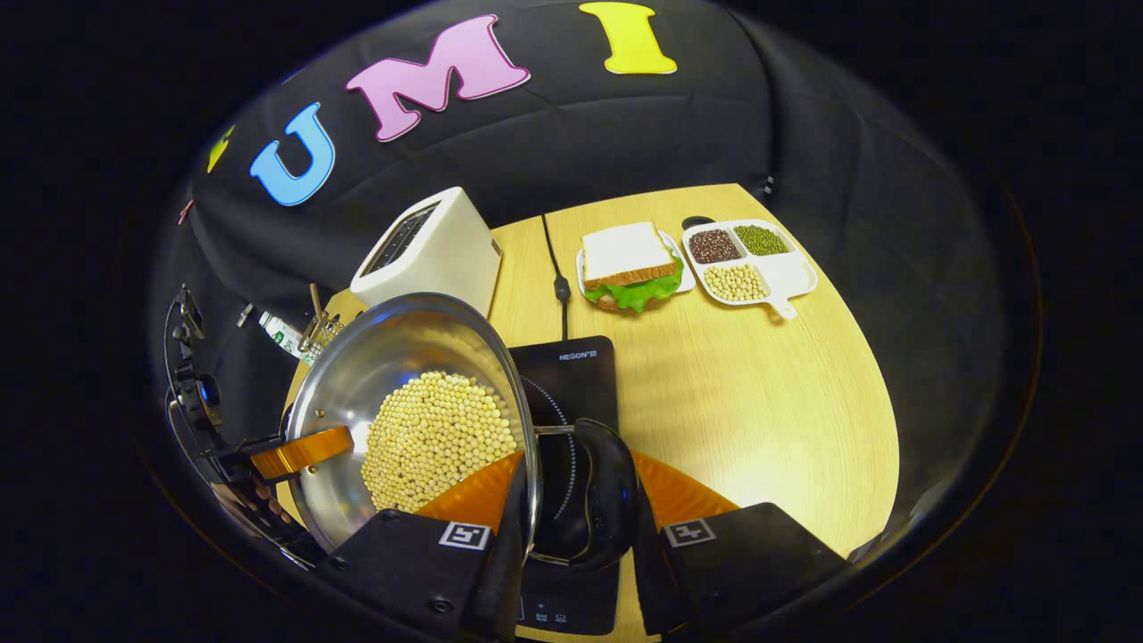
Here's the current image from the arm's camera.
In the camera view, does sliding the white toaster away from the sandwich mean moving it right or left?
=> Left.
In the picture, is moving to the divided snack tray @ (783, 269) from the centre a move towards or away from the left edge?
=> Away from.
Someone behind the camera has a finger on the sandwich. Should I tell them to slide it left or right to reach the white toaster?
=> Left.
